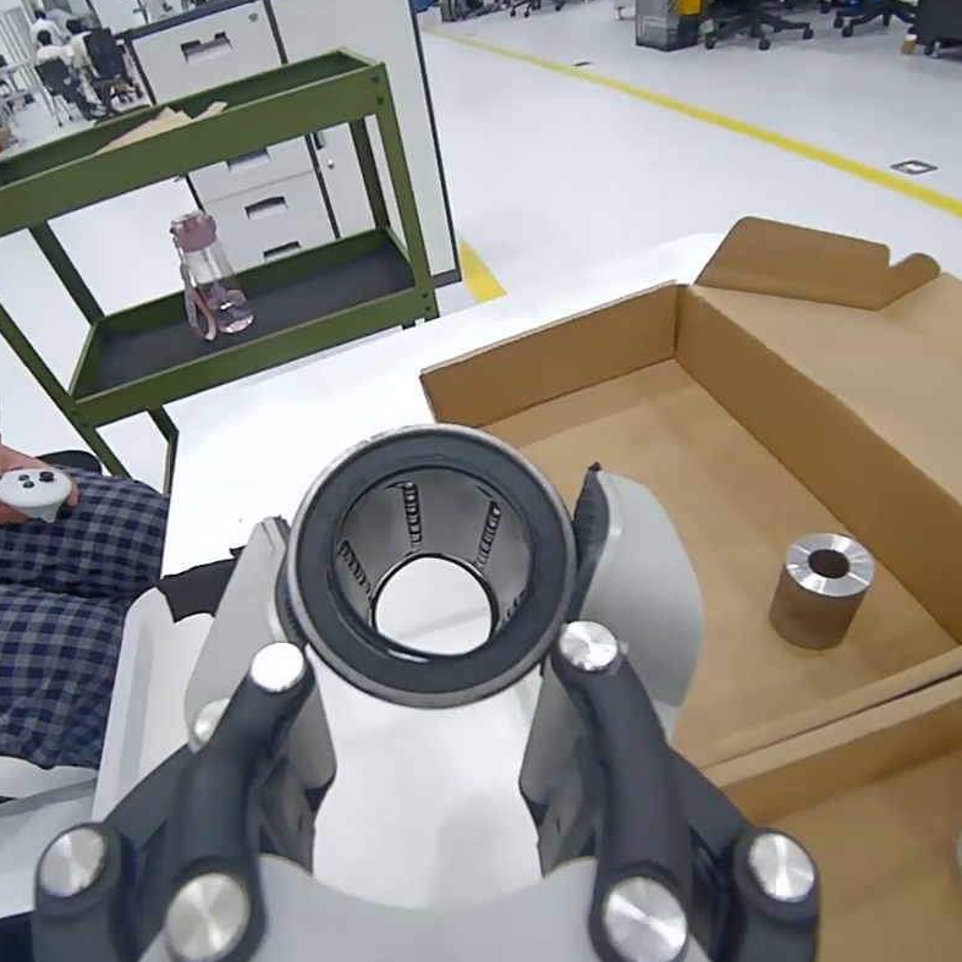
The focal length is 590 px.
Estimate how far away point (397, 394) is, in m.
0.54
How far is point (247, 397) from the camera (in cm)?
60.6
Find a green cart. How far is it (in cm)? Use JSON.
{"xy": [164, 154], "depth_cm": 77.1}
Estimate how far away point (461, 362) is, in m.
0.44
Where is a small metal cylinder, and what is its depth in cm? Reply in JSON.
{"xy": [822, 589], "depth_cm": 26.6}
